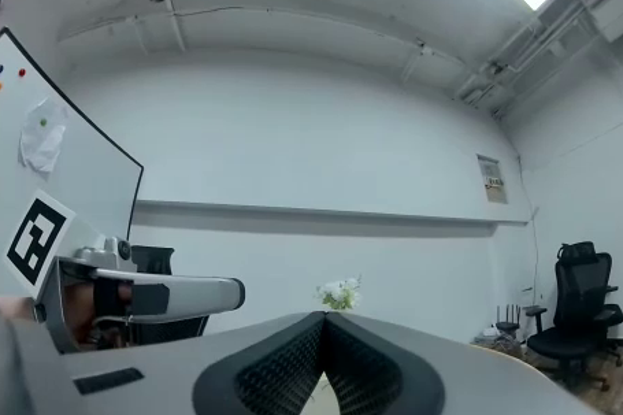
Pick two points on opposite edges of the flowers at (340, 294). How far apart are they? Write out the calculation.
True span ≈ 14.4 cm
Opposite edges: (316, 294), (358, 294)
Apparent span = 358 − 316 = 42 px
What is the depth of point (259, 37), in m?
1.56
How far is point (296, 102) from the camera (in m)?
1.56
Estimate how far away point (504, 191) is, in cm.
194.4
